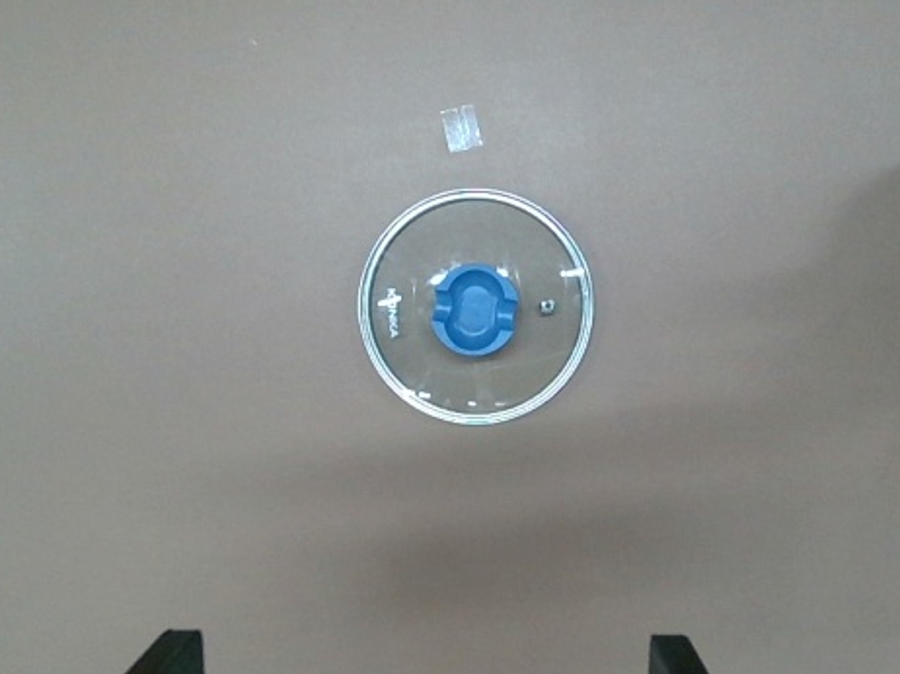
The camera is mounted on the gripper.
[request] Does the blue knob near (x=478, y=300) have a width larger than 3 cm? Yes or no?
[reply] yes
